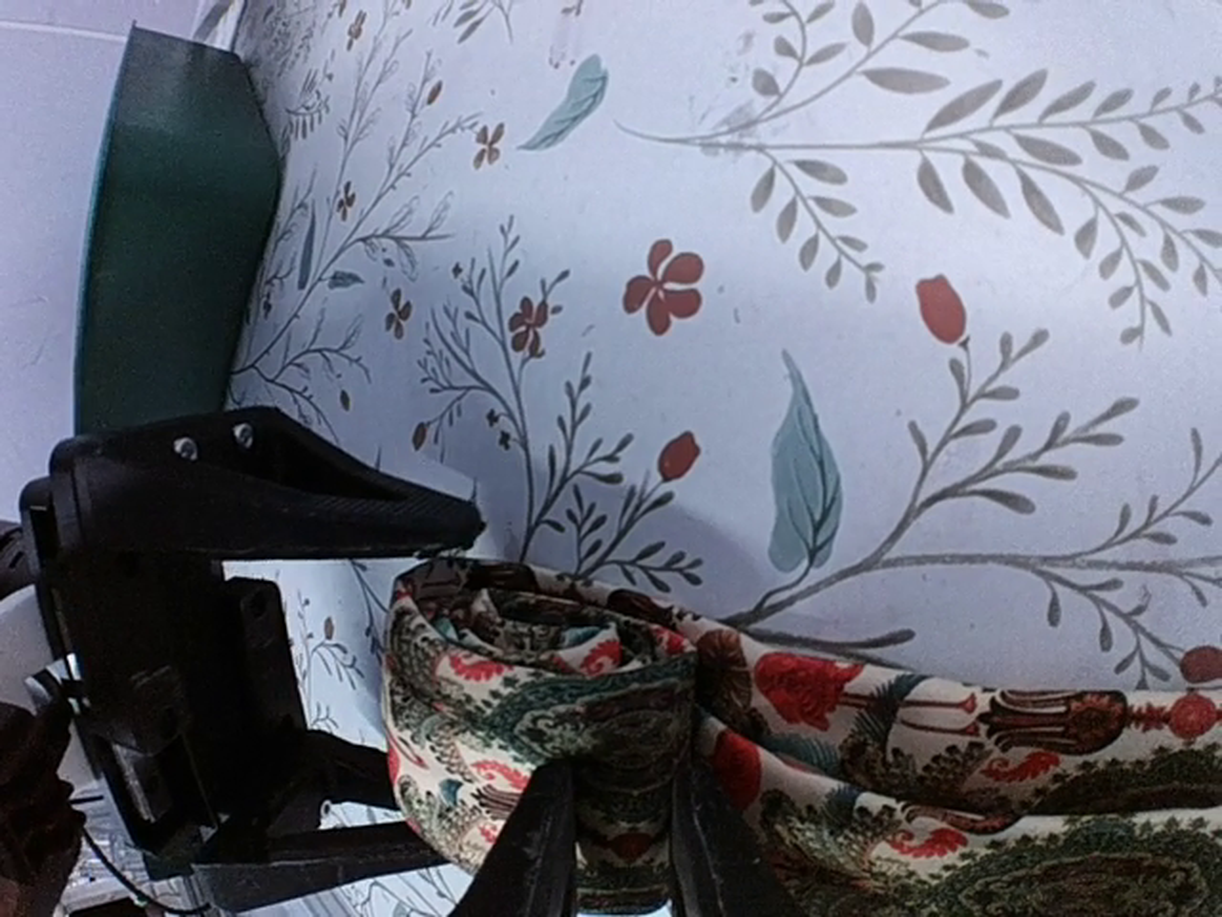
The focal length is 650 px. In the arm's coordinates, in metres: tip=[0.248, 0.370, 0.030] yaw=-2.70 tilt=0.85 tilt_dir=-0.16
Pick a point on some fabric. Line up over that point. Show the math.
Fabric: pixel (902, 793)
Going straight down, the gripper lands at: (697, 747)
Error right in the picture: about 0.040 m
Error up in the picture: about 0.004 m
Picture right, in the arm's axes = (cos(yaw), sin(yaw)) = (cos(-2.70), sin(-2.70)) = (-0.904, -0.427)
Picture up, in the arm's axes = (-sin(yaw), cos(yaw)) = (0.427, -0.904)
Move = error right * picture right + error up * picture up = 0.040 * (-0.904, -0.427) + 0.004 * (0.427, -0.904) = (-0.034, -0.021) m
New position = tip + move = (0.248, 0.370) + (-0.034, -0.021) = (0.214, 0.349) m
Length of the move = sqrt((-0.034)^2 + (-0.021)^2) = 0.040 m
Already lined up (within 0.02 m)? 0.040 >= 0.02, so no
